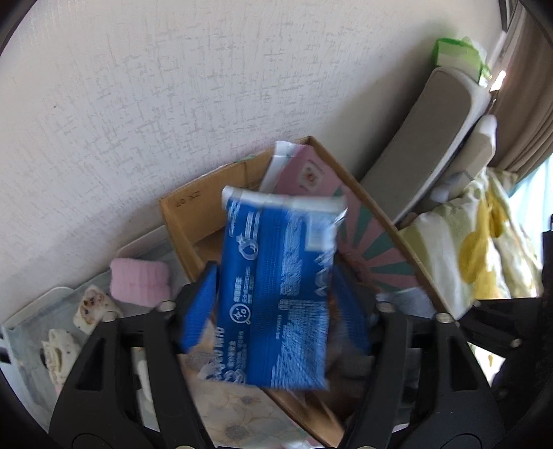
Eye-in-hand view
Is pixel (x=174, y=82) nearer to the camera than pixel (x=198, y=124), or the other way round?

Pixel (x=174, y=82).

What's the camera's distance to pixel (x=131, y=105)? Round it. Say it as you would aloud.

Five inches.

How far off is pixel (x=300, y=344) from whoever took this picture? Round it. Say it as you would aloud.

Four inches.

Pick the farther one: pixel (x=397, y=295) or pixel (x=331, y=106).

Pixel (x=331, y=106).

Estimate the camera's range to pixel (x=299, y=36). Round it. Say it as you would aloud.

Six inches.

